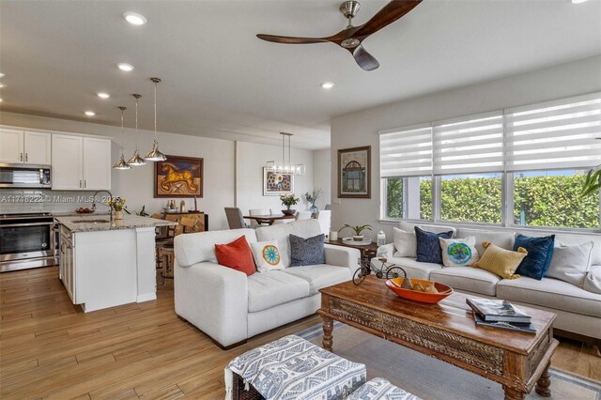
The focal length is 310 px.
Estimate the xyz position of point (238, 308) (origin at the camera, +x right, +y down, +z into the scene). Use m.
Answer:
(-0.52, 0.89, 2.55)

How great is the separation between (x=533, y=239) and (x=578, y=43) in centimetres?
193

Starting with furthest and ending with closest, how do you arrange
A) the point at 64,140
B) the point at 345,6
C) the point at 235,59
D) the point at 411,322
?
the point at 64,140
the point at 235,59
the point at 345,6
the point at 411,322

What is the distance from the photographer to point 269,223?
7156 millimetres

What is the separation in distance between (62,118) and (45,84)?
2.16m

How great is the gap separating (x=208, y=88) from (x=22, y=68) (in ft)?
6.70

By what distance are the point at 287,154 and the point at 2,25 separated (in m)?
7.23

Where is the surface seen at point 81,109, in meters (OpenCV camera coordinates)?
(-3.73, -1.54, 5.27)

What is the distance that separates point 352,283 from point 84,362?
2.20 meters

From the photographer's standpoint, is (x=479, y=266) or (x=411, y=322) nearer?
(x=411, y=322)

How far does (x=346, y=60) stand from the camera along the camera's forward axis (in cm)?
334

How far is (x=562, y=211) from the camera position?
354 centimetres

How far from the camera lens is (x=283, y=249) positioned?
12.0 ft

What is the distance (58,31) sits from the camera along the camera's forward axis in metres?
2.72

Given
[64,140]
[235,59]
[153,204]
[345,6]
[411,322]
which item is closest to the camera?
[411,322]

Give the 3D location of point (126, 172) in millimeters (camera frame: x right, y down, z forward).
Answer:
(-3766, -599, 6691)

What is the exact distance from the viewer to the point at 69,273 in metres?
3.58

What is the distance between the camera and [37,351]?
99.6 inches

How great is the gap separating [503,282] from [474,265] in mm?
471

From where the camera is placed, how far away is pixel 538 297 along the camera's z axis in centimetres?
271

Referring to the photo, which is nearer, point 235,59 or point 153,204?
point 235,59

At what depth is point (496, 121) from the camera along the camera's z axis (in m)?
3.90
